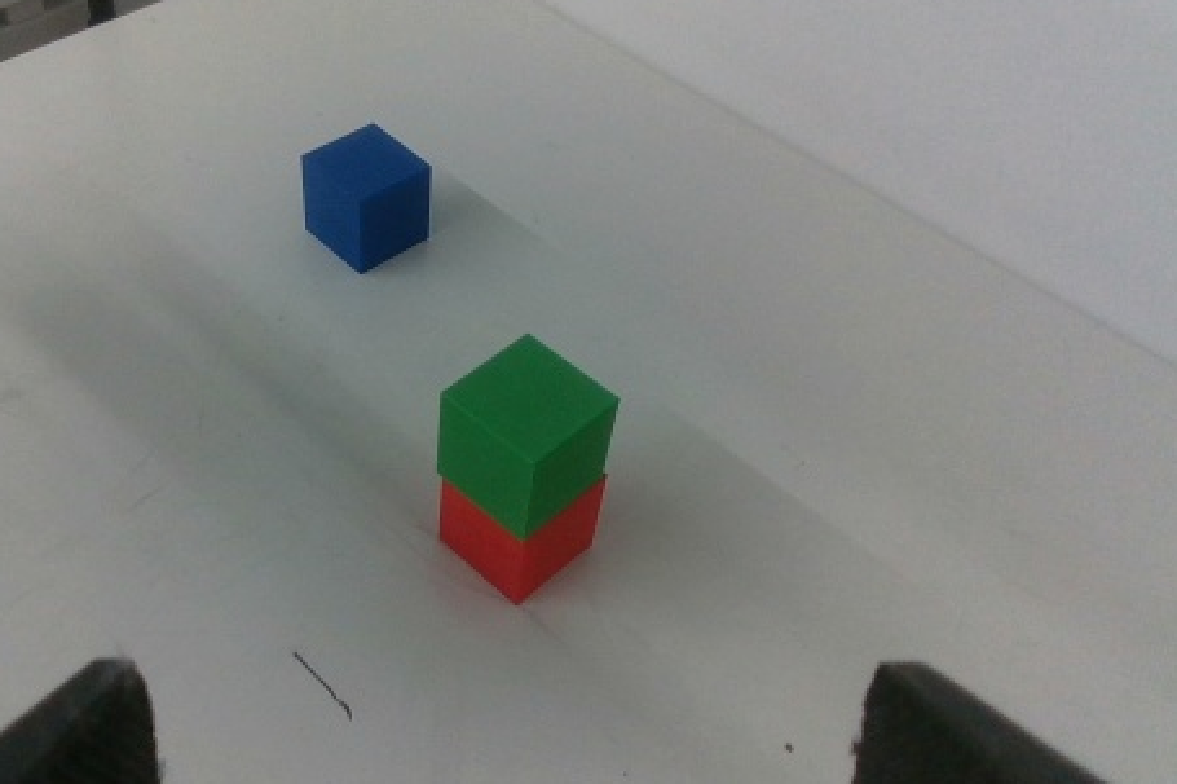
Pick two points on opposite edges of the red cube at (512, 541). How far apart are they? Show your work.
True span ≈ 6.8 cm
Opposite edges: (443, 542), (593, 540)
Span in the image = sqrt((593 - 443)^2 + (542 - 540)^2) = 150 px
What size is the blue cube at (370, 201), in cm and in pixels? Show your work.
True span ≈ 7.0 cm
Opposite edges: (339, 140), (397, 255)
Span in the image = sqrt((397 - 339)^2 + (255 - 140)^2) = 129 px
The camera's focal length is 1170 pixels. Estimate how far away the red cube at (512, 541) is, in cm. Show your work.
Depth = focal length * true span / span in the image = 1170 * 6.8 / 150 = 53.0 cm
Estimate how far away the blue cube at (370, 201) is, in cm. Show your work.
Depth = focal length * true span / span in the image = 1170 * 7.0 / 129 = 63.5 cm
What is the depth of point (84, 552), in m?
0.528
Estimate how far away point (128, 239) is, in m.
0.663
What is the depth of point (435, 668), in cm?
49.6
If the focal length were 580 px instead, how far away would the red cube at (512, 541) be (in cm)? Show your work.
Depth = focal length * true span / span in the image = 580 * 6.8 / 150 = 26.3 cm
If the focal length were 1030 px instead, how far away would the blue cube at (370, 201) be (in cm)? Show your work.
Depth = focal length * true span / span in the image = 1030 * 7.0 / 129 = 55.9 cm
